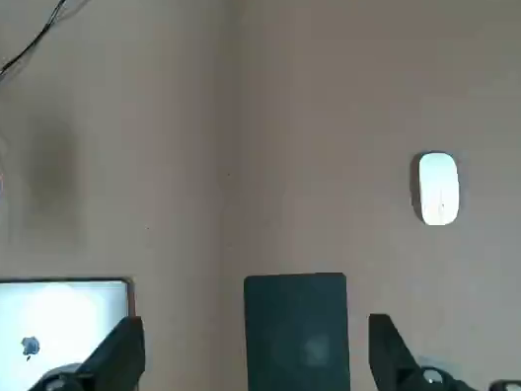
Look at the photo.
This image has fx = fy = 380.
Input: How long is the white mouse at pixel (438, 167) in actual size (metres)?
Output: 0.111 metres
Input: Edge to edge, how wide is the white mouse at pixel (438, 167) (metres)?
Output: 0.061 metres
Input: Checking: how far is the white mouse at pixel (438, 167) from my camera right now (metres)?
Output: 0.591 metres
